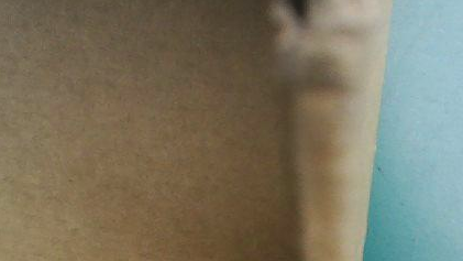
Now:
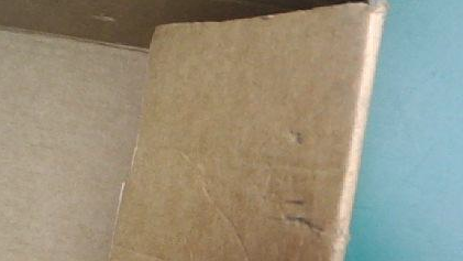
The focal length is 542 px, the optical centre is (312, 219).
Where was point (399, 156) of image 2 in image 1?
[398, 18]
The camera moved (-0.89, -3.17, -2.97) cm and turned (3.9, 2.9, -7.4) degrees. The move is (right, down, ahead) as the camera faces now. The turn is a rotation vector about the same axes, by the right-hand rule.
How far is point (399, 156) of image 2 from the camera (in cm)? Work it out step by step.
In image 1: (398, 18)
Lens distortion: small
Without the rotation = (398, 18) rotated by (-3.9, -2.9, 7.4) degrees = (391, 71)
Disparity in y = 71 - 156 = -85 px
Pixels from centre = 71 - 219 = -148 px
Depth = (focal length × move down - pixels from centre × move ahead) / disparity = (542 × (-3.17) - (-148) × (-2.97)) / (-85) = (-1718.14 - 439.56) / (-85) = -2157.7 / (-85) = 25.4 cm
